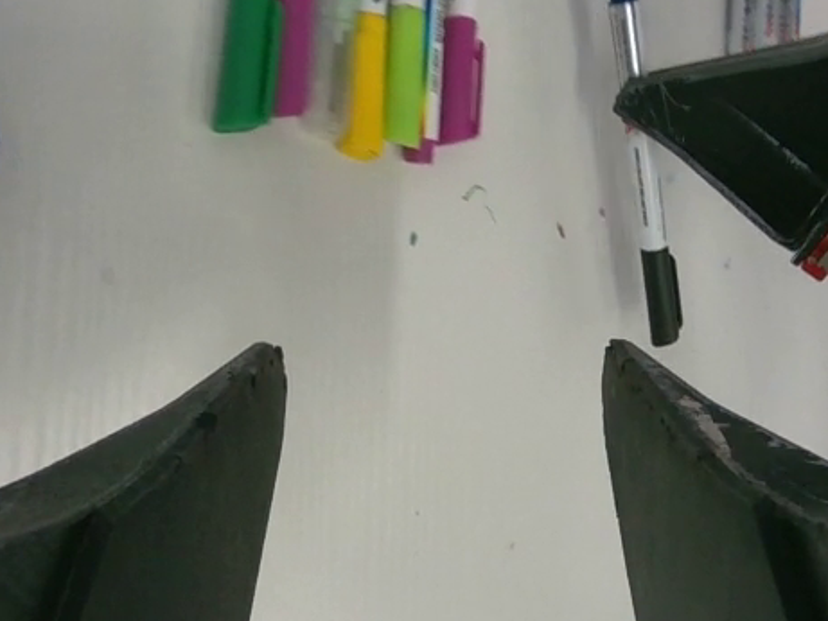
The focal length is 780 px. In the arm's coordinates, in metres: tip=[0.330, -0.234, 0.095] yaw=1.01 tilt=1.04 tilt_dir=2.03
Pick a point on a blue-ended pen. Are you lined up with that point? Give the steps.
Blue-ended pen: at (660, 266)
Spot straight below the gripper: (240, 314)
Offset right in the image ≈ 0.165 m
Offset up in the image ≈ 0.006 m
Image right, in the arm's axes = (cos(yaw), sin(yaw)) = (cos(1.01), sin(1.01)) = (0.532, 0.847)
Image up, in the arm's axes = (-sin(yaw), cos(yaw)) = (-0.847, 0.532)
Move = offset right × image right + offset up × image up = 0.165 × (0.532, 0.847) + 0.006 × (-0.847, 0.532) = (0.083, 0.143) m
Target = tip + move = (0.330, -0.234) + (0.083, 0.143) = (0.413, -0.091) m
Distance to move = √(0.083² + 0.143²) = 0.165 m
Lined up (within 0.02 m)? 0.165 ≥ 0.02, so no
